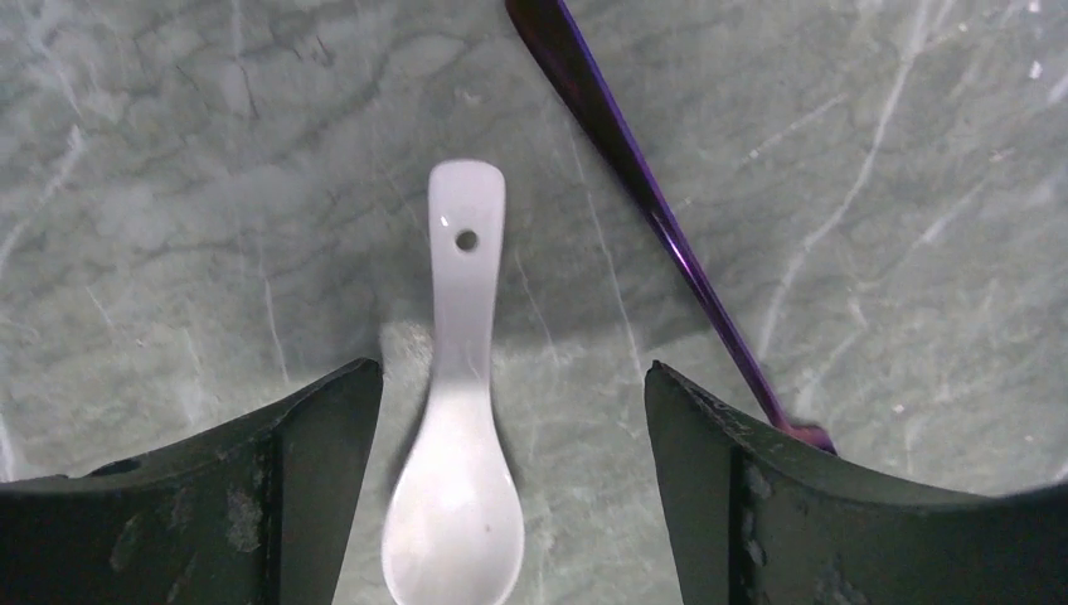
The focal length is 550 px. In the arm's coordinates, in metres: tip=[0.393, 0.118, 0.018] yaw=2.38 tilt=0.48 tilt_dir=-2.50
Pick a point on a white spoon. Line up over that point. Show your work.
White spoon: pixel (460, 435)
Spot straight below the gripper: (509, 355)
Error right in the picture: about -0.015 m
Error up in the picture: about -0.023 m
Picture right, in the arm's axes = (cos(yaw), sin(yaw)) = (cos(2.38), sin(2.38)) = (-0.724, 0.690)
Picture up, in the arm's axes = (-sin(yaw), cos(yaw)) = (-0.690, -0.724)
Move = error right * picture right + error up * picture up = -0.015 * (-0.724, 0.690) + (-0.023) * (-0.690, -0.724) = (0.027, 0.006) m
Target = tip + move = (0.393, 0.118) + (0.027, 0.006) = (0.420, 0.124) m
Distance to move = sqrt(0.027^2 + 0.006^2) = 0.028 m
Lined up to begin with (within 0.02 m)? 0.028 >= 0.02, so no
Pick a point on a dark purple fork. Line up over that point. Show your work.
Dark purple fork: pixel (654, 213)
Spot straight below the gripper: (509, 355)
Error right in the picture: about 0.037 m
Error up in the picture: about 0.042 m
Picture right, in the arm's axes = (cos(yaw), sin(yaw)) = (cos(2.38), sin(2.38)) = (-0.724, 0.690)
Picture up, in the arm's axes = (-sin(yaw), cos(yaw)) = (-0.690, -0.724)
Move = error right * picture right + error up * picture up = 0.037 * (-0.724, 0.690) + 0.042 * (-0.690, -0.724) = (-0.056, -0.005) m
Target = tip + move = (0.393, 0.118) + (-0.056, -0.005) = (0.337, 0.113) m
Distance to move = sqrt((-0.056)^2 + (-0.005)^2) = 0.056 m
Lined up to begin with (within 0.02 m)? 0.056 >= 0.02, so no
